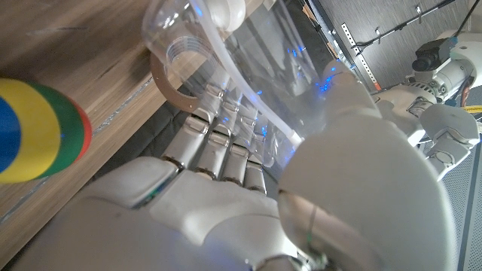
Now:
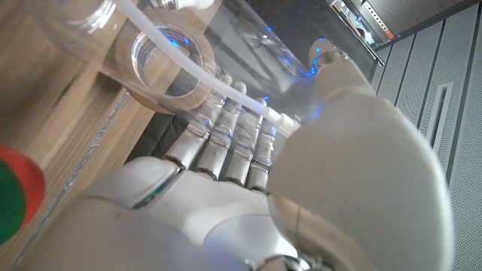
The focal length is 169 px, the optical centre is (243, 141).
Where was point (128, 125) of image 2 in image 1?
[135, 113]
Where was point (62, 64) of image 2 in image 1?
[116, 49]
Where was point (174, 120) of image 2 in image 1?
[174, 119]
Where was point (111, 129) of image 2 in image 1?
[122, 113]
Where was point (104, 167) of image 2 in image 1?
[102, 148]
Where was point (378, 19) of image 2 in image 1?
[369, 72]
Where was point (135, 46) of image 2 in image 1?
[169, 47]
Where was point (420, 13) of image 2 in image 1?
[404, 75]
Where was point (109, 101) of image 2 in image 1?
[131, 87]
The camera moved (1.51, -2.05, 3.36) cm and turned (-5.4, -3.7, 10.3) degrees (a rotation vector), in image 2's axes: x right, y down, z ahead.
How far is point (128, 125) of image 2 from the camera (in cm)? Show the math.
Same point in image 1: (135, 113)
Lens distortion: small
Corrected for the turn = (135, 113) rotated by (5.4, 3.7, -10.3) degrees = (144, 116)
Disparity in x = 144 − 128 = 16 px
Pixels from centre = 144 − 243 = -99 px
Depth = (focal length × move right − pixels from centre × move ahead) ÷ disparity = (169 × 1.51 − (-99) × 3.36) ÷ 16 = (255.19 − (-332.64)) ÷ 16 = 587.83 ÷ 16 = 36.7 cm
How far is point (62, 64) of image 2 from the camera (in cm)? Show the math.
Same point in image 1: (116, 49)
Lens distortion: small, but non-square pixels can throw off triangulation
Depth by eye ≈ 13.9 cm
